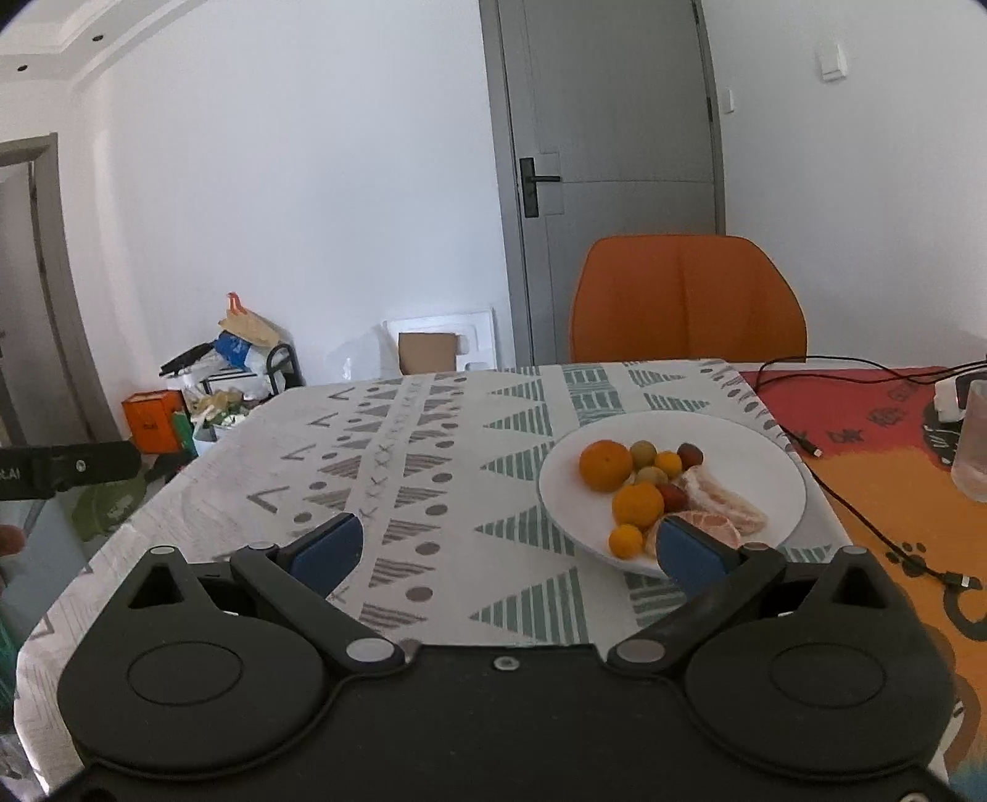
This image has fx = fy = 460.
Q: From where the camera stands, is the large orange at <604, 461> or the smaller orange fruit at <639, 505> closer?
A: smaller orange fruit
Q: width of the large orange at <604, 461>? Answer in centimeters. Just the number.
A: 4.3
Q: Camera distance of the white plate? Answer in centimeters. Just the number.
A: 35.2
